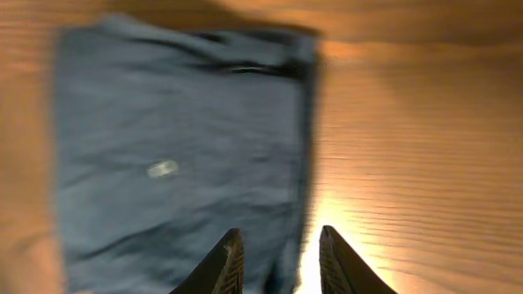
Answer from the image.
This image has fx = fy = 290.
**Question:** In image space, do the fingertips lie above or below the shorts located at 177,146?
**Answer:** below

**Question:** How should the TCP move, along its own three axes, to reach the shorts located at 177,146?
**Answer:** left: 10.3 cm; down: 4.8 cm; forward: 18.5 cm

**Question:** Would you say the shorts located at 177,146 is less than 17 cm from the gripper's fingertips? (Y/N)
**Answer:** N

